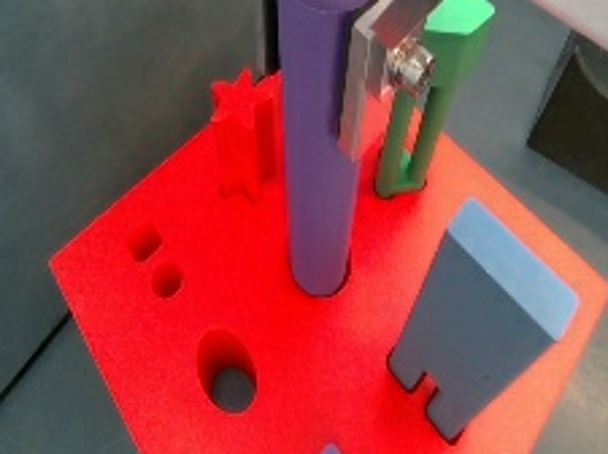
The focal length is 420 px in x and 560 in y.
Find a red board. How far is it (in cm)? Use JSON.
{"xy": [179, 279], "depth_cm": 25.5}
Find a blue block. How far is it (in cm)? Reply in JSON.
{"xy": [485, 309], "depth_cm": 13.9}
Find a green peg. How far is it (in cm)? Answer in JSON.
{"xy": [458, 31], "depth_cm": 18.1}
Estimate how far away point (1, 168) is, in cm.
25.5
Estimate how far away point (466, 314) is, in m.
0.149
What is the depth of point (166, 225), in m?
0.255
